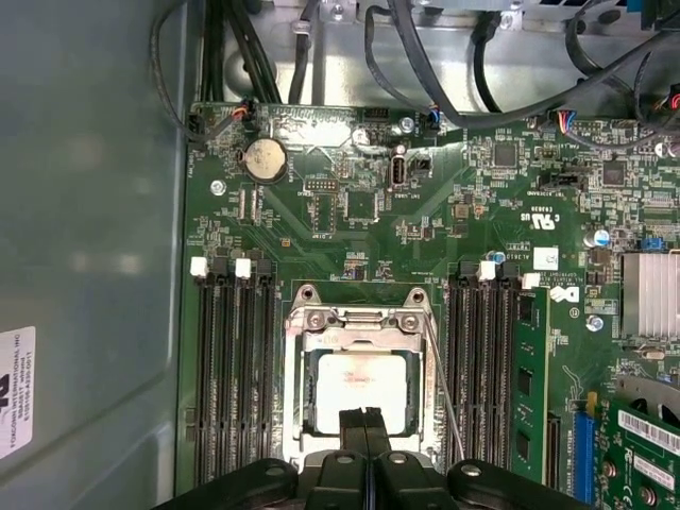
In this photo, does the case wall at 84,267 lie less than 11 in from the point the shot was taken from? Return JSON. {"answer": true}
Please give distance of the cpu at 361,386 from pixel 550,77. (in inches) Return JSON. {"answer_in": 7.7}
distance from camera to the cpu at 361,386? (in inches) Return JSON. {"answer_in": 8.0}
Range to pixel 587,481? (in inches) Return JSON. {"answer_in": 8.1}
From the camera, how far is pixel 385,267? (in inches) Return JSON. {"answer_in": 8.4}
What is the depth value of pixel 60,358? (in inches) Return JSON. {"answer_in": 4.7}
